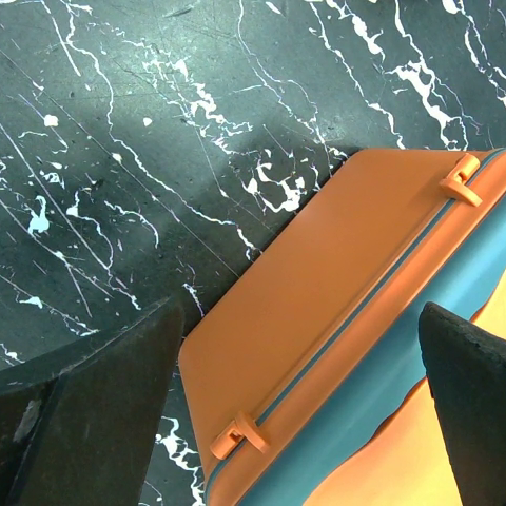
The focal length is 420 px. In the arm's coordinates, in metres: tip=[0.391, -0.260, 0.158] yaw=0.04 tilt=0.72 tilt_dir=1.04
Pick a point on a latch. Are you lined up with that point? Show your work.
Latch: pixel (452, 185)
Where the gripper would land if lowered straight down: (210, 231)
Offset right in the picture ≈ 0.072 m
Offset up in the picture ≈ 0.040 m
Picture right, in the arm's axes = (cos(yaw), sin(yaw)) = (cos(0.04), sin(0.04)) = (0.999, 0.040)
Picture up, in the arm's axes = (-sin(yaw), cos(yaw)) = (-0.040, 0.999)
Move = offset right · picture right + offset up · picture up = 0.072 · (0.999, 0.040) + 0.040 · (-0.040, 0.999) = (0.070, 0.043) m
Goal = tip + move = (0.391, -0.260) + (0.070, 0.043) = (0.461, -0.217) m
Length of the move = √(0.070² + 0.043²) = 0.082 m
Lined up (within 0.02 m)? 0.082 ≥ 0.02, so no
